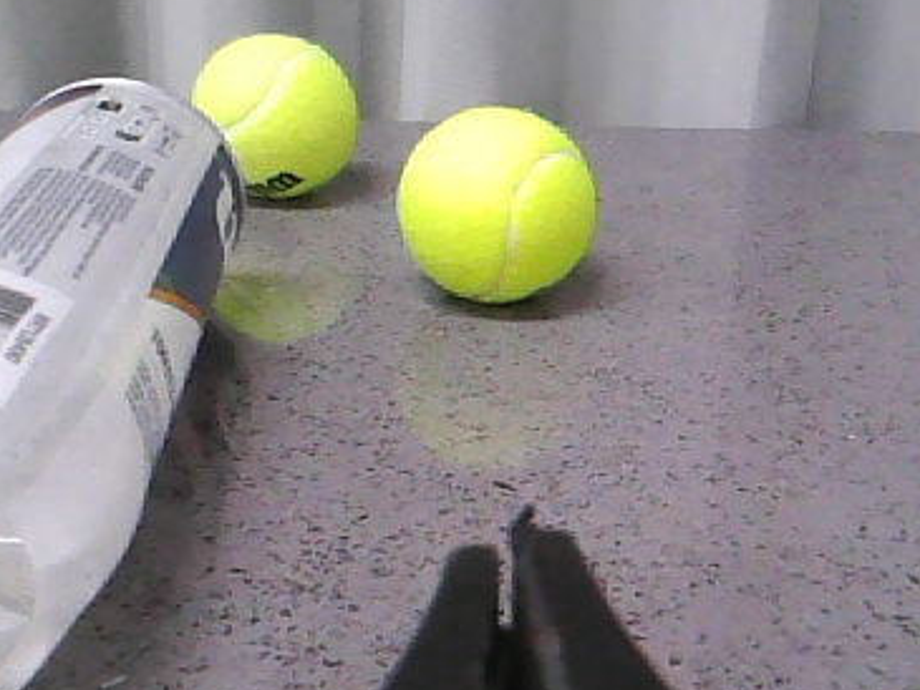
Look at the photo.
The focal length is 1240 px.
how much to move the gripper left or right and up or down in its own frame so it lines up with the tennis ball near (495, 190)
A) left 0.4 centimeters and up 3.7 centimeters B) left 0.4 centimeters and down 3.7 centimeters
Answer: B
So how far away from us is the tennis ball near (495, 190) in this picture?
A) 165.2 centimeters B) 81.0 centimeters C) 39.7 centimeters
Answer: C
